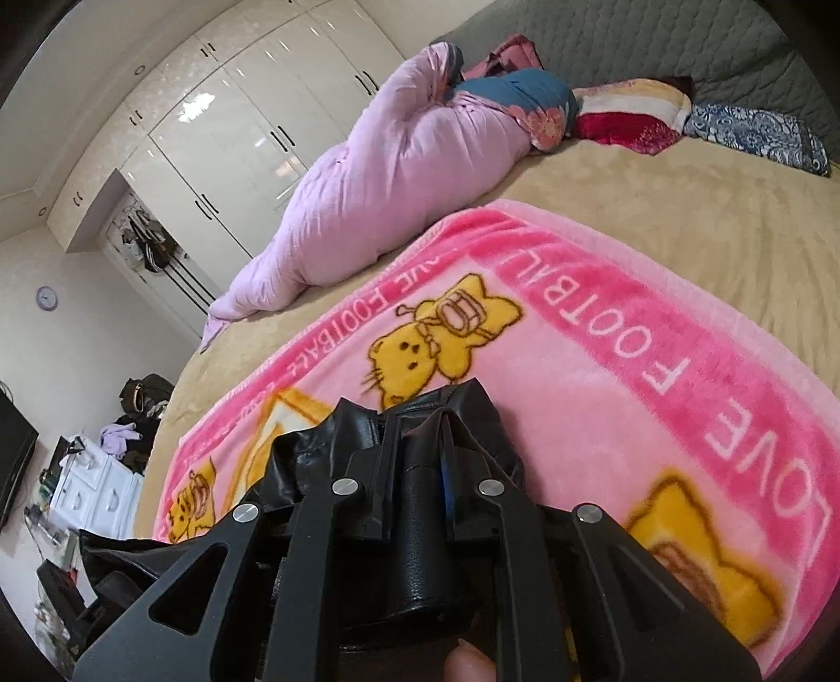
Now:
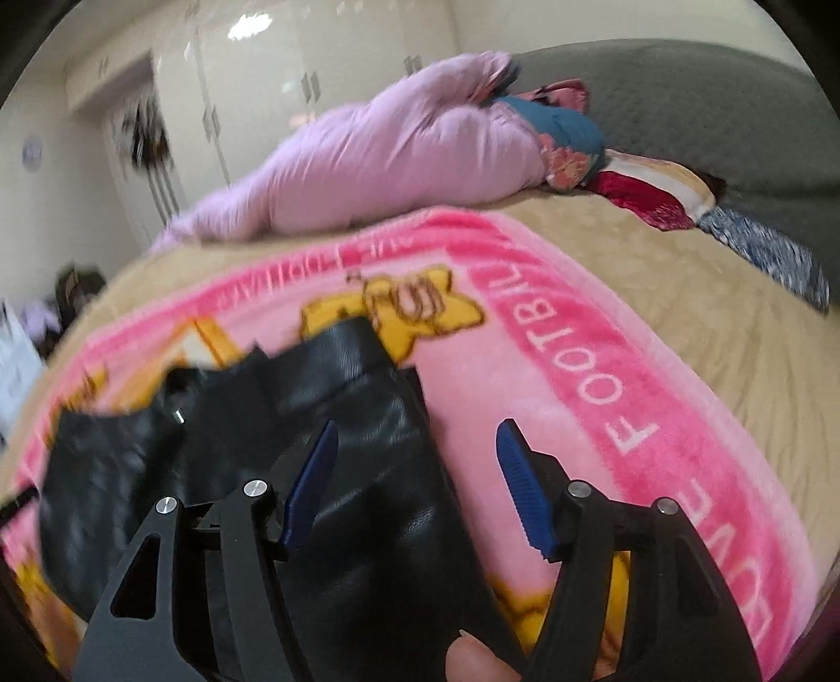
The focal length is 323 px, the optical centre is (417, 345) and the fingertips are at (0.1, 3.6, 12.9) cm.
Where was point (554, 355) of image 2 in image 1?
[588, 325]
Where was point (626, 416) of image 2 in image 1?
[659, 359]
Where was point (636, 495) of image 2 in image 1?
[680, 426]
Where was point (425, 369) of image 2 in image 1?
[486, 373]
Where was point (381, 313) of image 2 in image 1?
[436, 335]
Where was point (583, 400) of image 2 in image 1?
[620, 357]
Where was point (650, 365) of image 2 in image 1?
[672, 303]
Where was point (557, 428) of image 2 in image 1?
[602, 389]
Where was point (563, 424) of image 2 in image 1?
[607, 384]
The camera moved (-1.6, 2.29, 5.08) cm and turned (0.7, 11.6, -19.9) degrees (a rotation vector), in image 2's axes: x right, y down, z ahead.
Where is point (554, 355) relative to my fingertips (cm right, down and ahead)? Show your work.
In image 1: (588, 325)
Lens distortion: too large to triangulate
Depth by eye ~ 26.7 cm
Right of the camera ~ 12.1 cm
Down from the camera ~ 0.9 cm
From the fingertips = (right, down, depth) - fingertips = (12.1, 0.9, 26.7) - (0.1, 3.6, 12.9) = (12.0, -2.7, 13.8) cm
Between the fingers? no
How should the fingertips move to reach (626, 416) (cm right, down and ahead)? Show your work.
In image 1: (659, 359)
Lens distortion: too large to triangulate
Depth by eye ~ 20.3 cm
Right of the camera ~ 15.9 cm
Down from the camera ~ 5.4 cm
From the fingertips = (right, down, depth) - fingertips = (15.9, 5.4, 20.3) - (0.1, 3.6, 12.9) = (15.8, 1.8, 7.4) cm
Between the fingers? no
